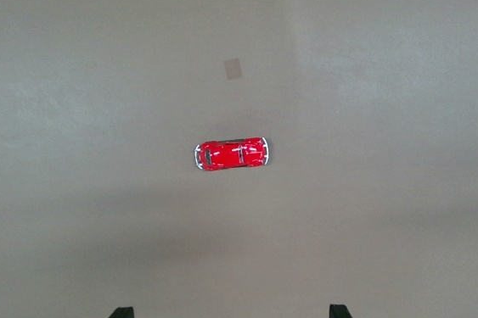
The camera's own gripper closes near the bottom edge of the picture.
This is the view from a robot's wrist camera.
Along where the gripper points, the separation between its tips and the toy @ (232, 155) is 36.5 cm.
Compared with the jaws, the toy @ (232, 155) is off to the left.
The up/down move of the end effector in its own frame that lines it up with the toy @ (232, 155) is 8.1 cm up.
